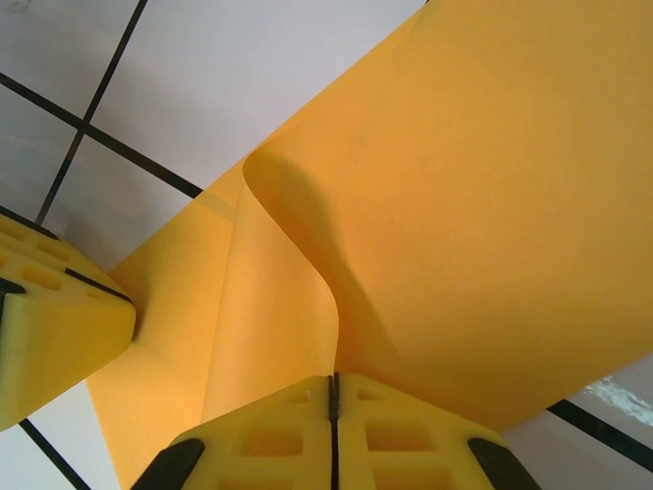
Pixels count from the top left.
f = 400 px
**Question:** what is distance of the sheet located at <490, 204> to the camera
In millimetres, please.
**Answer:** Its depth is about 94 mm.

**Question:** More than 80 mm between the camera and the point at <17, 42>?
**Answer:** Yes

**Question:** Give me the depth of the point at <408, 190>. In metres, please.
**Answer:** Approximately 0.101 m.

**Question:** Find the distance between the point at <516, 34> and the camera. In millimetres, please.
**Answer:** Depth: 96 mm.

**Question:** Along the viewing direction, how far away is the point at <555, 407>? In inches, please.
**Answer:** The camera is 3.4 in from the point at <555, 407>.

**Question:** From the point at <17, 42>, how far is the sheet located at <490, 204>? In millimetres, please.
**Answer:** I get 192 mm.

